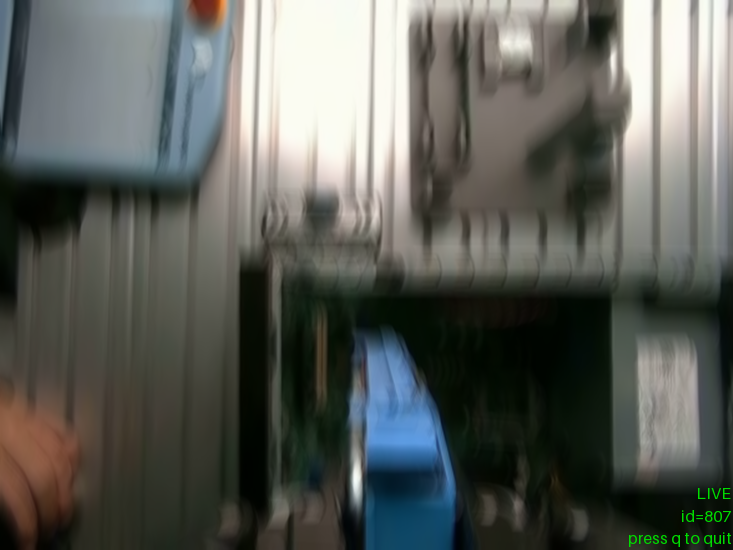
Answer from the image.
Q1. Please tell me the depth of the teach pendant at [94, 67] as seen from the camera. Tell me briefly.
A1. 47.2 centimeters or so.

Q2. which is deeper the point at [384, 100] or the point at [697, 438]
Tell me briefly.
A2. The point at [384, 100], I'd say.

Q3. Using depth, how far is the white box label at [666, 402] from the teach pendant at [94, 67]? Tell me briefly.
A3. approx 57.1 centimeters

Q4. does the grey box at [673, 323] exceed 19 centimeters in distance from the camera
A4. Yes

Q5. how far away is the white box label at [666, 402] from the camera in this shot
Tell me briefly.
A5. About 34.7 centimeters.

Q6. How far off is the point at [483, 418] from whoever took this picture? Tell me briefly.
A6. Somewhere near 47.7 centimeters.

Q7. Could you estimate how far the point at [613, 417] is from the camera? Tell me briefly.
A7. Approximately 34.6 centimeters.

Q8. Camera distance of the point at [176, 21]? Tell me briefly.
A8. 47.4 centimeters from the camera.

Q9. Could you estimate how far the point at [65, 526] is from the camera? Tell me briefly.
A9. 45.9 centimeters, roughly.

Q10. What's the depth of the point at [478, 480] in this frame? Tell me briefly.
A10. That's 47.5 centimeters.

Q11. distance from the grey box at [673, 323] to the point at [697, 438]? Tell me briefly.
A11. Estimated: 8.2 centimeters.

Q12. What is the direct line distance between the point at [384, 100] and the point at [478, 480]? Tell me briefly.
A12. Straight line: 39.1 centimeters.

